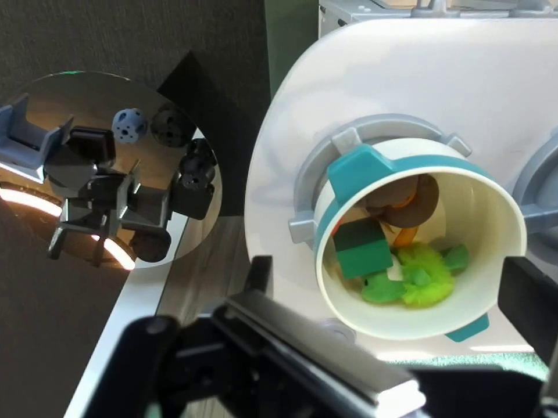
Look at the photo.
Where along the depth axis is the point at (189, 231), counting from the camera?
roughly 38.3 in

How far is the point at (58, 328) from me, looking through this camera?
roughly 63.8 in

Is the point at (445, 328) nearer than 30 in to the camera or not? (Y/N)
Y

